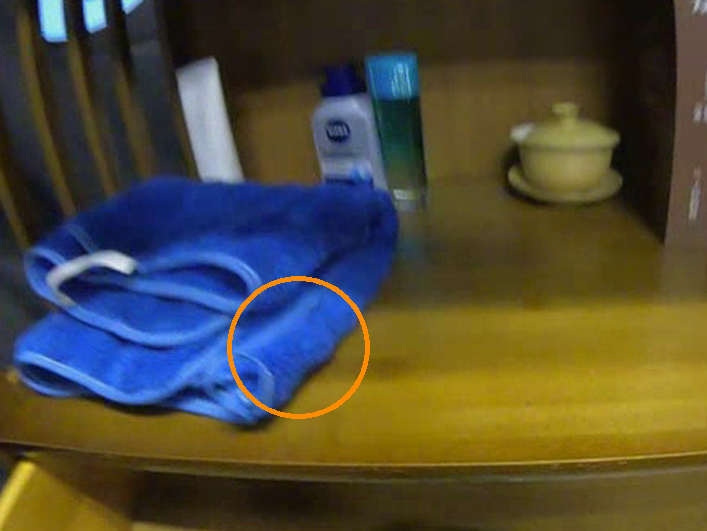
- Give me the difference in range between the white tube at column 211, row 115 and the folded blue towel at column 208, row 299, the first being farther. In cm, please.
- 17.8 cm
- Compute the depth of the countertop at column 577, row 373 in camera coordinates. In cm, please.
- 20.8 cm
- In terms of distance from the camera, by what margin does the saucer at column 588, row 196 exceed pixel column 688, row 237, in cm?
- 6.5 cm
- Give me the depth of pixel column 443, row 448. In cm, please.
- 18.4 cm
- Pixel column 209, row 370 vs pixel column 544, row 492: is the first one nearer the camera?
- yes
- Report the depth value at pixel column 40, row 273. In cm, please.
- 27.1 cm
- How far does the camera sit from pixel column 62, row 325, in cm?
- 25.6 cm
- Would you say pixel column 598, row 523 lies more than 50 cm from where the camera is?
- no
